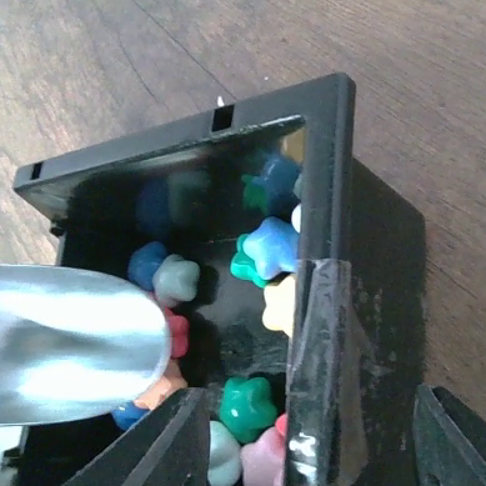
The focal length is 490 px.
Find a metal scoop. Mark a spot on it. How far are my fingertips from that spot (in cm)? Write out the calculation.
Where the fingertips would meet: pixel (310, 415), depth: about 9.5 cm
Metal scoop: pixel (14, 345), depth: about 17.7 cm
Ahead = object depth - fingertip depth = 17.7 - 9.5 = 8.2 cm
Right of the fingertips: about -10.7 cm
Down from the fingertips: about 0.4 cm
Total distance = sqrt(ahead^2 + right^2 + down^2) = sqrt(8.2^2 + (-10.7)^2 + 0.4^2) = 13.5 cm
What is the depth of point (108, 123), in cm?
30.4
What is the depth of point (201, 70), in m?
0.265
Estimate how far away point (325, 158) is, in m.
0.102
